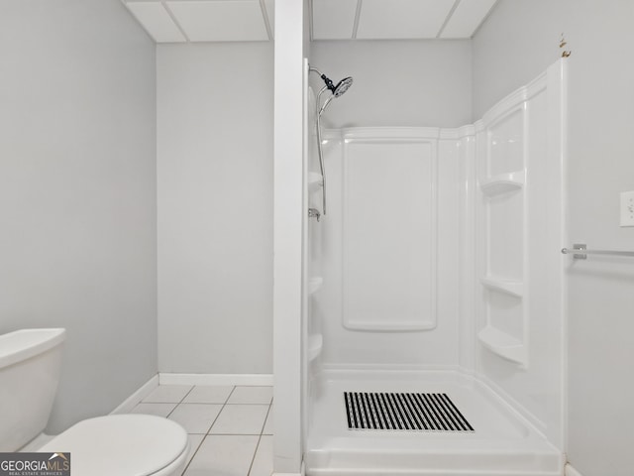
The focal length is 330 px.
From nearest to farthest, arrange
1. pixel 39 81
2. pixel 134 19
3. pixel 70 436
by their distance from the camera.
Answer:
pixel 70 436
pixel 39 81
pixel 134 19

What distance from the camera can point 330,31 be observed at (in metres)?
2.15

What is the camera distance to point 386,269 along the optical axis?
2203 mm

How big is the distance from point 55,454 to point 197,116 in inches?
78.0

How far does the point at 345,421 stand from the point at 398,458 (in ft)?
1.18

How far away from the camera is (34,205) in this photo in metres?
1.33

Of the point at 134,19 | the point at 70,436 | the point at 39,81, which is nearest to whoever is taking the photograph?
the point at 70,436

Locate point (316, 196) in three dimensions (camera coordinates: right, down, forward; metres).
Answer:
(0.00, -0.26, 2.10)

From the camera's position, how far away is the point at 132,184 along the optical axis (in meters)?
1.99

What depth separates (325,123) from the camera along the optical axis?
2256 millimetres

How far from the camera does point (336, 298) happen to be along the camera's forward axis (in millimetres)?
2223

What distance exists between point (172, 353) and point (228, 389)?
1.52ft

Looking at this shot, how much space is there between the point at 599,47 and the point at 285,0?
3.95ft

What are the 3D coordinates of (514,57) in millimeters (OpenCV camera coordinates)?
(1048, -959, 1745)

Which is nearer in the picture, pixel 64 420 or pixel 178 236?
pixel 64 420

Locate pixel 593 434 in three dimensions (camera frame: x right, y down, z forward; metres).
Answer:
(1.05, 0.74, 1.25)

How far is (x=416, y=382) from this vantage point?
7.00ft

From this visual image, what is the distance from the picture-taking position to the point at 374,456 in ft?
4.61

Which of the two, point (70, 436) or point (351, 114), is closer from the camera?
point (70, 436)

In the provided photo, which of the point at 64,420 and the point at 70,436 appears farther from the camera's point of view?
the point at 64,420

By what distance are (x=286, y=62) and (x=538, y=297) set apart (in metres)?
1.54

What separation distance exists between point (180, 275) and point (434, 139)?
1946 mm

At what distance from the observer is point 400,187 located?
86.5 inches
